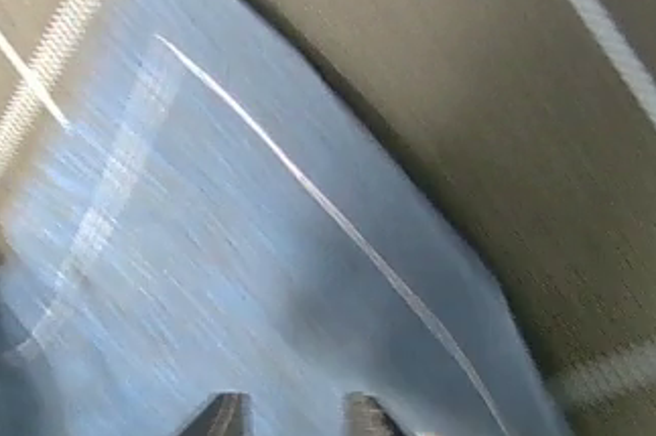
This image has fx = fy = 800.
Q: How far sideways must you move the gripper to be aligned with the navy-blue printed fabric pillowcase at 244,238, in metres? Roughly is fine. Digits only. Count right as positive.
A: -0.01
Q: Along the gripper's pointing direction, how far is the fingertip plane from the navy-blue printed fabric pillowcase at 244,238, in metres? Roughly is fine. Digits only.
A: 0.03
